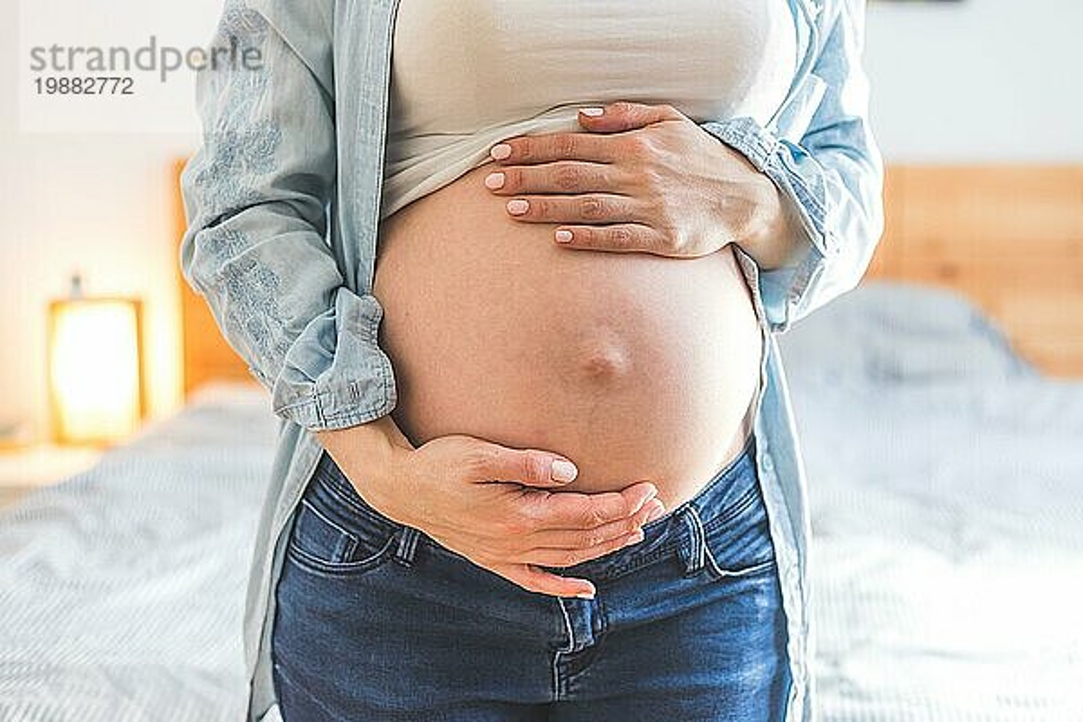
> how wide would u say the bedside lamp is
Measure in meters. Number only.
0.16
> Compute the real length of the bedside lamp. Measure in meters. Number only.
0.29
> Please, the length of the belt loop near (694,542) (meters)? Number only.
0.05
